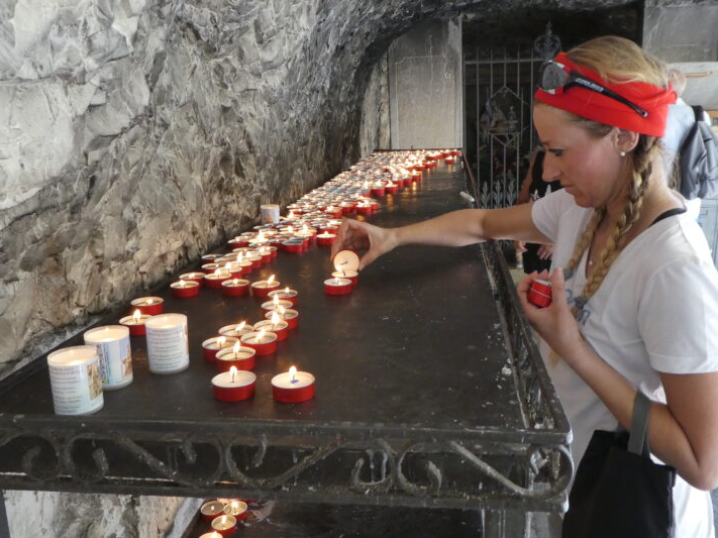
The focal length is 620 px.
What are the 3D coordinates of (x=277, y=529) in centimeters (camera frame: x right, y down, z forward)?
(-32, 102, 243)

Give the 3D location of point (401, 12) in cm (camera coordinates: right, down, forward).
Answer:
(50, -303, 733)

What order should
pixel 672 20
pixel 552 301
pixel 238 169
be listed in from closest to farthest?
1. pixel 552 301
2. pixel 238 169
3. pixel 672 20

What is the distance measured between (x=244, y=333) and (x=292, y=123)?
3054mm

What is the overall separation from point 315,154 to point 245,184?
6.92 feet

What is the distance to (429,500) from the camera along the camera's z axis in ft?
3.62

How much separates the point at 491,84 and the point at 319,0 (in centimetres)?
523

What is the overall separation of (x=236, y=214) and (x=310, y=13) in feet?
5.59

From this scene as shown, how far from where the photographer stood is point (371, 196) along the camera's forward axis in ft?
13.5

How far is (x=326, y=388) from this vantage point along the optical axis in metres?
1.34

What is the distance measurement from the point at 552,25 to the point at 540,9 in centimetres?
107

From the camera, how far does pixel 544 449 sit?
1106mm

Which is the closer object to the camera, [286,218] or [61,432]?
[61,432]

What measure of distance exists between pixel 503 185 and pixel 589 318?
27.7 feet

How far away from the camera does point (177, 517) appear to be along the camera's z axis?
7.91ft

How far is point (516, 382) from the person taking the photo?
142cm

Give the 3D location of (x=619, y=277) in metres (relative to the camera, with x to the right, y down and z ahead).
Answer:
(0.54, 0.02, 1.29)

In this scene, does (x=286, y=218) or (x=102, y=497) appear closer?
(x=102, y=497)

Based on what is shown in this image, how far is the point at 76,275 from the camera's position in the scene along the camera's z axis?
1.77 metres

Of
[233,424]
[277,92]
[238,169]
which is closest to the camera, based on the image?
[233,424]

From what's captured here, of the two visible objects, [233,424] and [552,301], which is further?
[552,301]

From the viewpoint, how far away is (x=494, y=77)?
34.7 ft

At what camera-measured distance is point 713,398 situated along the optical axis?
3.68ft
